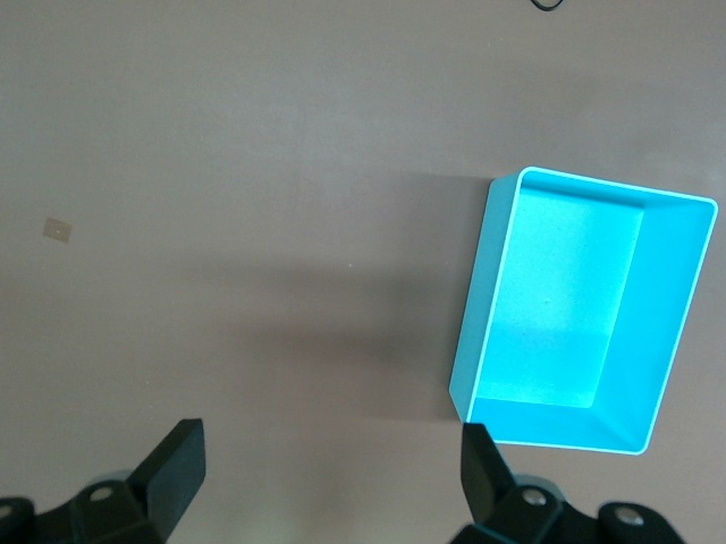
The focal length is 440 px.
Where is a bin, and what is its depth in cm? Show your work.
Pixel: (474, 307)
Edge pixels: (468, 293), (679, 336)
Span in the image = sqrt((679 - 468)^2 + (336 - 293)^2) = 215 px
Actual span ≈ 24.9 cm
Distance from the camera = focal length * actual span / span in the image = 440 * 24.9 / 215 = 51.0 cm
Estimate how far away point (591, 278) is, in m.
0.596
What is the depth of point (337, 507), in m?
0.627
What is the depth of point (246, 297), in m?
0.558
